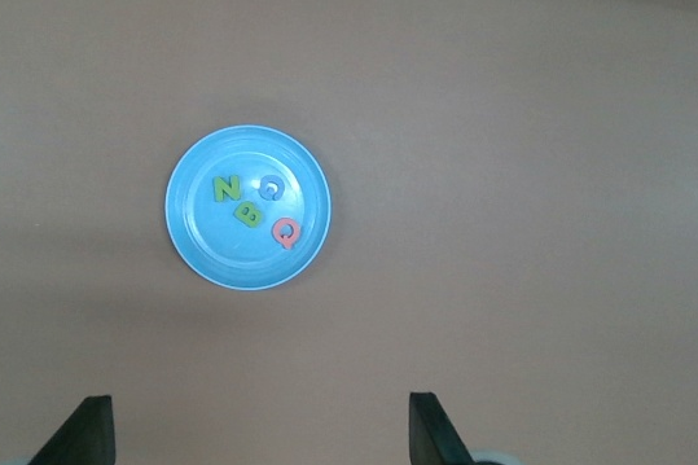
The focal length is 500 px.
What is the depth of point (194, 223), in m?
0.616
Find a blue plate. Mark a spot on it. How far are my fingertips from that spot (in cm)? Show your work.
Where the fingertips would meet: pixel (261, 402), depth ≈ 16.4 cm
Blue plate: pixel (228, 253), depth ≈ 62.1 cm
Ahead = object depth − fingertip depth = 62.1 − 16.4 = 45.7 cm
Right of the fingertips ≈ -7.1 cm
Down from the fingertips ≈ -1.8 cm
Straight-line distance = √(ahead² + right² + down²) = √(45.7² + (-7.1)² + (-1.8)²) = 46.3 cm
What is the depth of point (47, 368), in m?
0.622
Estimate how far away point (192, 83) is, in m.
0.617
